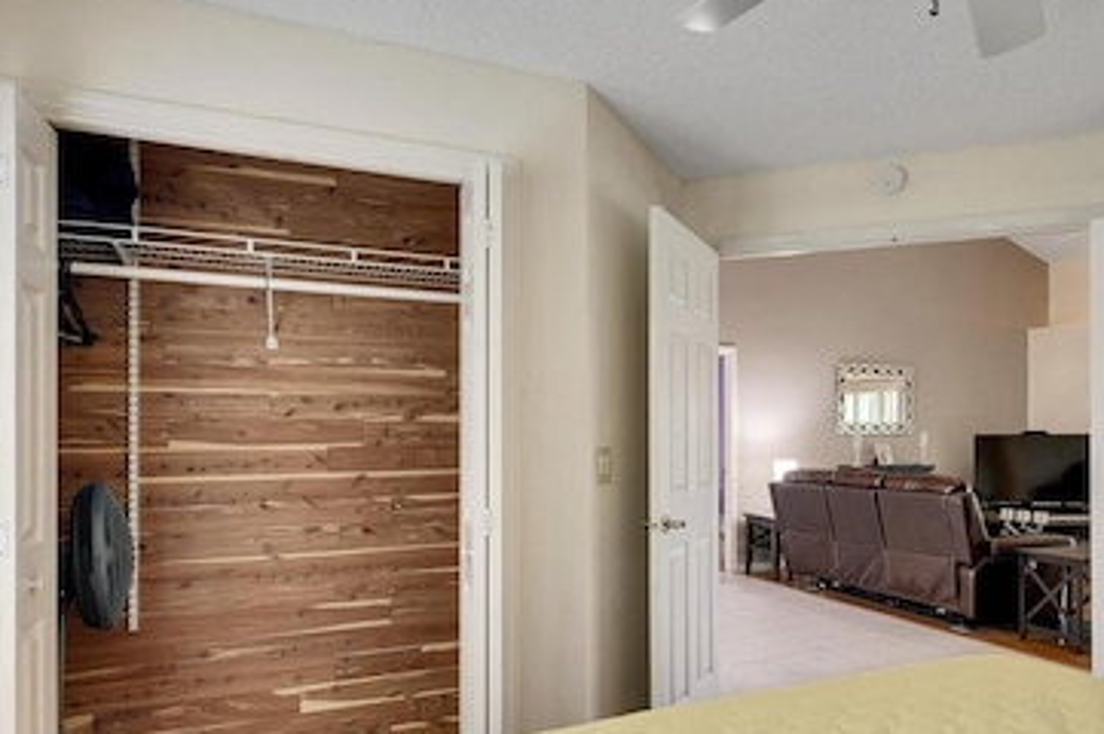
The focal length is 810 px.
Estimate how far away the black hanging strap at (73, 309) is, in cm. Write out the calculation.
Edge pixels: (60, 260), (93, 345)
True span ≈ 27.8 cm
Span in pixels = √((93 - 60)² + (345 - 260)²) = 91 px
Depth = focal length × true span / span in pixels = 810 × 27.8 / 91 = 247.5 cm
